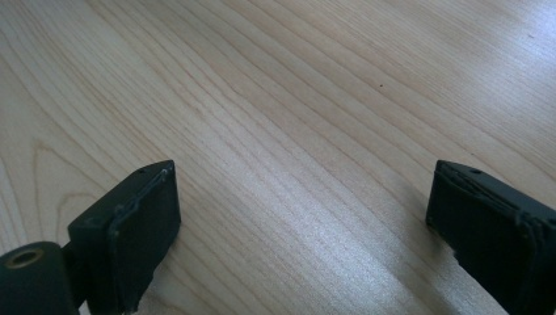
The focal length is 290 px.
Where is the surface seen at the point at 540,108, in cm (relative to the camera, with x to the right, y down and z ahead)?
(11.3, -2.1, 12.2)

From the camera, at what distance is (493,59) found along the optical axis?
135 mm

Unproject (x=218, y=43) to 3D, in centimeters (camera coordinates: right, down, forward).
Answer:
(-2.9, -5.6, 14.1)

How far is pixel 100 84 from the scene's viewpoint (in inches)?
5.10

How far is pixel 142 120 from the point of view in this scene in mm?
120

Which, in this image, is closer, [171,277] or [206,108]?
[171,277]

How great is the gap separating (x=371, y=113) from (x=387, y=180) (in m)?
0.031

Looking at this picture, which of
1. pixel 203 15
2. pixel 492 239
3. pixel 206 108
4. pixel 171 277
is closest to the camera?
pixel 492 239

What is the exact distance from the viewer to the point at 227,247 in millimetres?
96

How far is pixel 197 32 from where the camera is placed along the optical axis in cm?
14.5

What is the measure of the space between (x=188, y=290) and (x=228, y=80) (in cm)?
8.7

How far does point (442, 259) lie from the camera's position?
94 mm

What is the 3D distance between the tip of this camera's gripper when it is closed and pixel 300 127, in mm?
19

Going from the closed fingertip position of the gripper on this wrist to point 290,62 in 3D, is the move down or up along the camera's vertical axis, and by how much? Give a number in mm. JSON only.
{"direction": "up", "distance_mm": 51}

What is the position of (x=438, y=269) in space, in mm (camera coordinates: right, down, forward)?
(53, 37, 92)

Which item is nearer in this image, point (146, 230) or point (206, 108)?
point (146, 230)

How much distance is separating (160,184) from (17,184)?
0.076 meters

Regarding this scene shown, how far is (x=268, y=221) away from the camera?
0.328 ft

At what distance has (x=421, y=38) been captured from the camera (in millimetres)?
142

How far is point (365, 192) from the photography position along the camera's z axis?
105 mm

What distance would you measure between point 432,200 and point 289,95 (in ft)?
0.231

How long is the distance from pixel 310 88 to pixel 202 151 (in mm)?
54

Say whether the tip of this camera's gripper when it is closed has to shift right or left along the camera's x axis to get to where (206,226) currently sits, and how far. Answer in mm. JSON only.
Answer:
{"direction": "left", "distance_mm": 34}

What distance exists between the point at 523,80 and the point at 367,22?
7.6 centimetres

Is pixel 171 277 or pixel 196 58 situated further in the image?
pixel 196 58

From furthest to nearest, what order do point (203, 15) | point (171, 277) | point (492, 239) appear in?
point (203, 15), point (171, 277), point (492, 239)

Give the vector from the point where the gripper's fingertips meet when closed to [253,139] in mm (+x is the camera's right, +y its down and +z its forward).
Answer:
(-18, -14, 3)
